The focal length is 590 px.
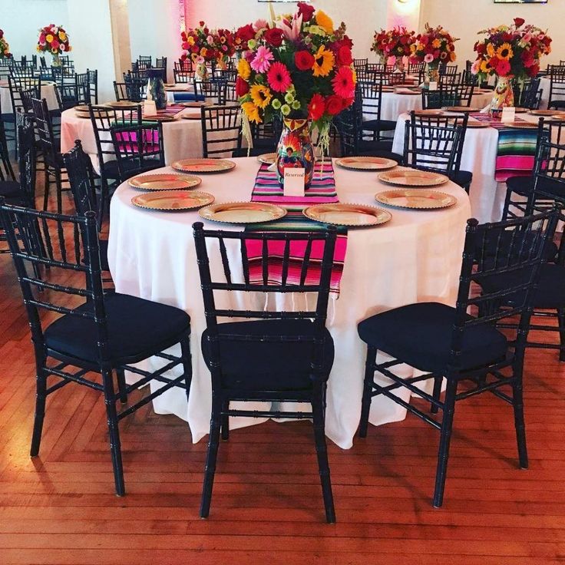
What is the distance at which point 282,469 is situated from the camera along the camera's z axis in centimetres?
212

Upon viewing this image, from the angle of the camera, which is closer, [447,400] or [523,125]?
[447,400]

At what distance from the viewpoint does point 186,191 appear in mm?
2402

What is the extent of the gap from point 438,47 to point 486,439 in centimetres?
515

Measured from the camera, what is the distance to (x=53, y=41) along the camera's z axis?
8.03 meters

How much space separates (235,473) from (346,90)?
146 cm

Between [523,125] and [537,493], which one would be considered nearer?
[537,493]

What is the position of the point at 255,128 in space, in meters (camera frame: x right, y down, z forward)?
(-0.25, -1.40, 5.32)

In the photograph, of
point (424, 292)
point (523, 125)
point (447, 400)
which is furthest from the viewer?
point (523, 125)

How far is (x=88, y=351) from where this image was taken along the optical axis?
190cm

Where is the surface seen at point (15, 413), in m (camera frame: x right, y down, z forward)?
(-1.10, 0.54, 2.42)

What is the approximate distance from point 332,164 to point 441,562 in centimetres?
192

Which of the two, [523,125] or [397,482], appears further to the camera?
[523,125]

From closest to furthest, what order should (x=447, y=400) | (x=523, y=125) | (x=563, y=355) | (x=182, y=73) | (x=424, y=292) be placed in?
(x=447, y=400), (x=424, y=292), (x=563, y=355), (x=523, y=125), (x=182, y=73)

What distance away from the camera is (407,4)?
1060cm

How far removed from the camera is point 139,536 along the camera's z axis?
182cm

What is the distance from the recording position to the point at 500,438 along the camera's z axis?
2291mm

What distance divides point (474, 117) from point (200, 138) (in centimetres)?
219

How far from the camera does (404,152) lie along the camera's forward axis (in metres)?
3.87

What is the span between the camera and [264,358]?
1816 millimetres

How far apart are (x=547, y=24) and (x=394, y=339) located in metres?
11.0

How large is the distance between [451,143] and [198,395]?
317cm

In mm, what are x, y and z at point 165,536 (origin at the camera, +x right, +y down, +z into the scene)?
(-363, 789, 1816)
